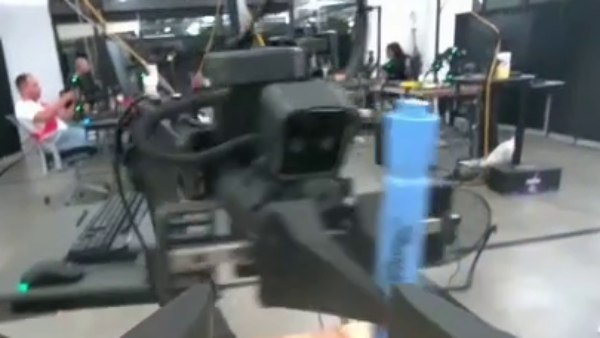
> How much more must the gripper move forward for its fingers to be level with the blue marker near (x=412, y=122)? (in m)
0.083
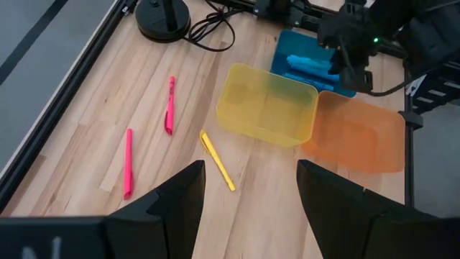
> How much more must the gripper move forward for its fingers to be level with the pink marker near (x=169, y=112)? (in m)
0.367
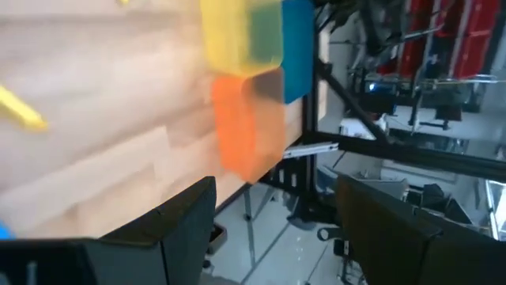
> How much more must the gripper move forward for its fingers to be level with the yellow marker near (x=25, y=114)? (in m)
0.124
